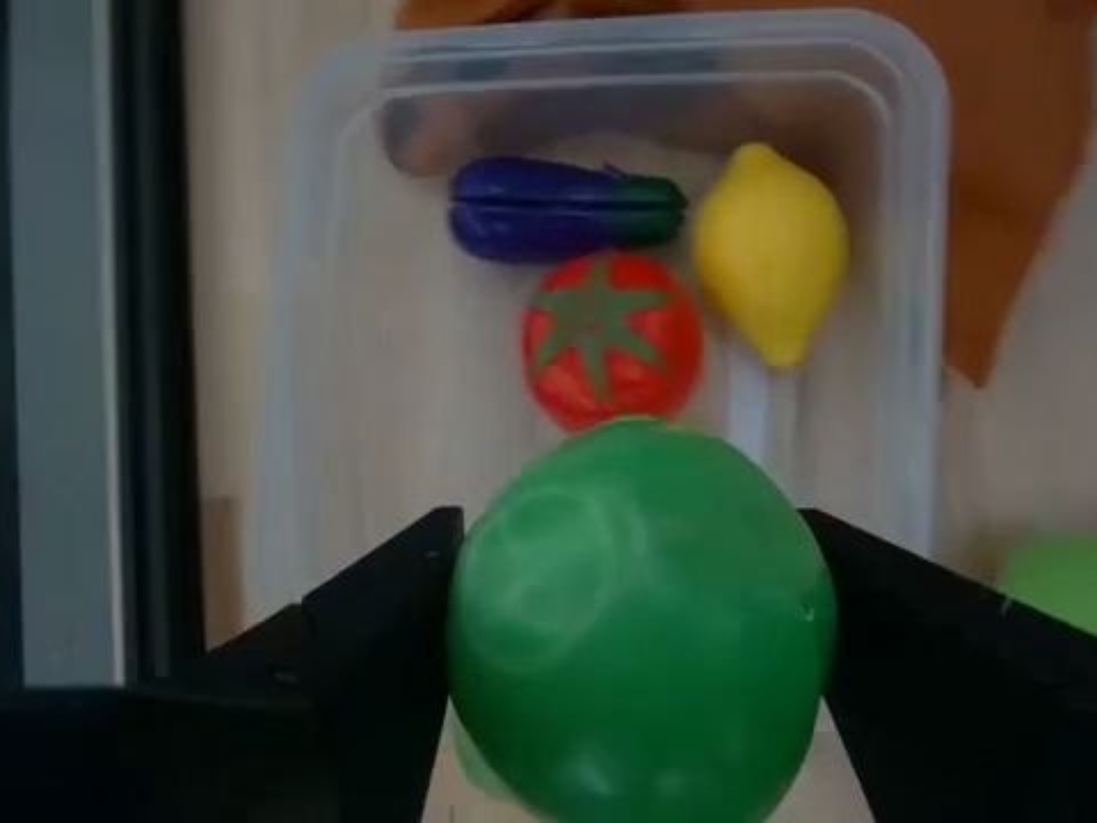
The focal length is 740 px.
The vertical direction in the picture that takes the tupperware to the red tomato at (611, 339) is down.
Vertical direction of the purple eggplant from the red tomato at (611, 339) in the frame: up
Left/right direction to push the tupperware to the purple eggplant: left.
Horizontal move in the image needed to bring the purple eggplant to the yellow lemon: right.
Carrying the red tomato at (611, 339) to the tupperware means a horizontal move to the right in the frame.
